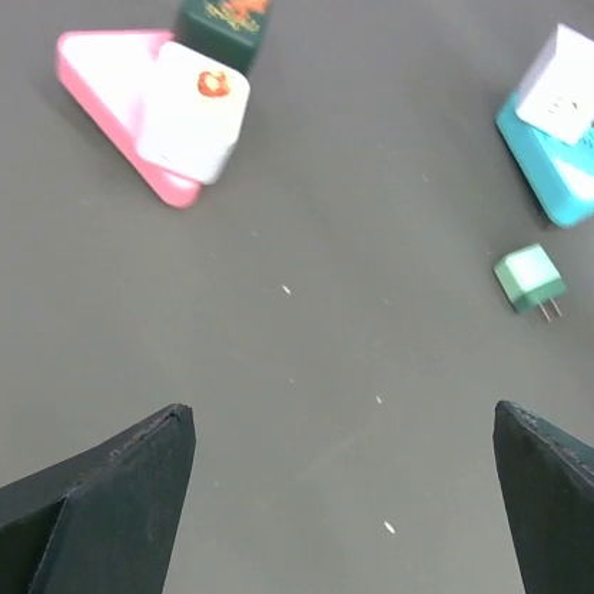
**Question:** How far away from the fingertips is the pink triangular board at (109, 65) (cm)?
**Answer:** 35.9

